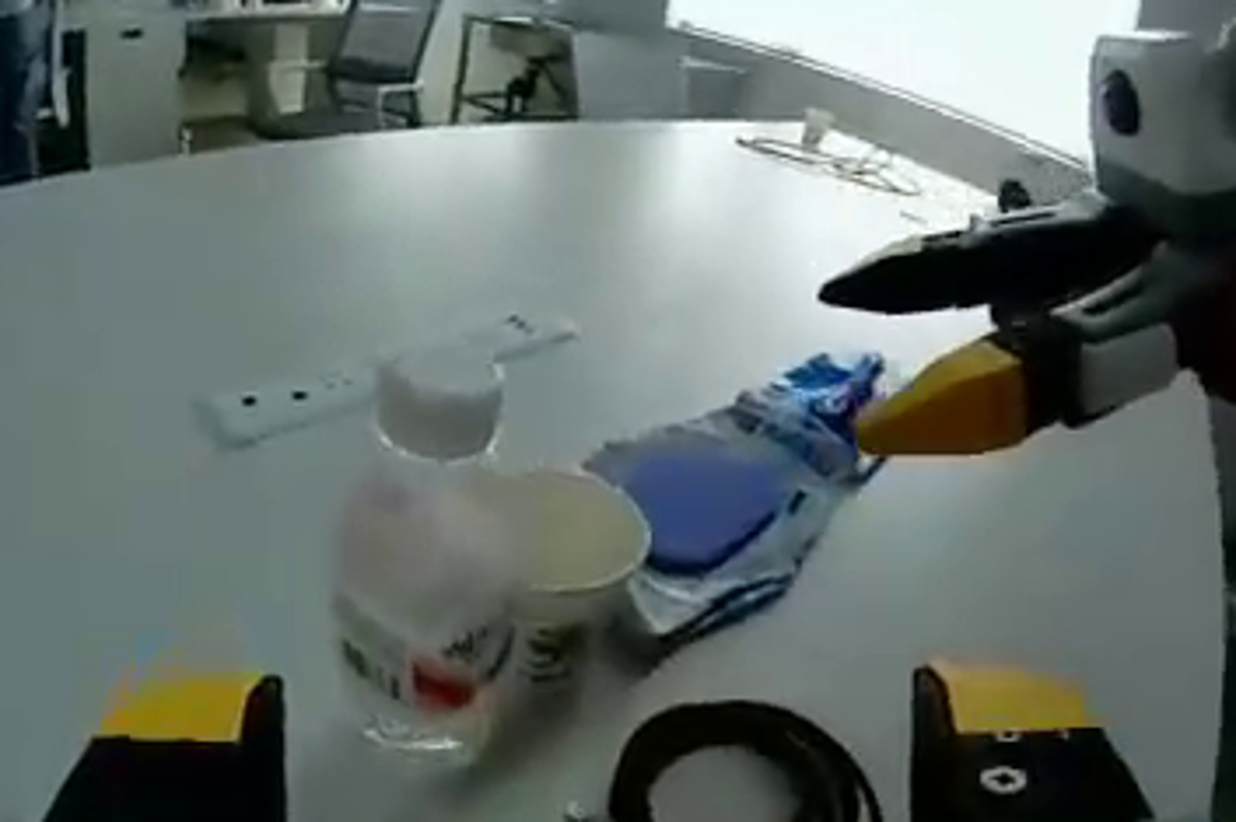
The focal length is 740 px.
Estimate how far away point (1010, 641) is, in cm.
36.1
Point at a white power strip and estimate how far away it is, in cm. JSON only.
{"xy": [246, 414], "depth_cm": 41.9}
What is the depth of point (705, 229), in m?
0.905
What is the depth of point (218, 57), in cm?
462.5
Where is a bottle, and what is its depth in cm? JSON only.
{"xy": [425, 564], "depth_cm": 18.8}
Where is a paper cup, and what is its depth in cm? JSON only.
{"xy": [572, 529], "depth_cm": 28.9}
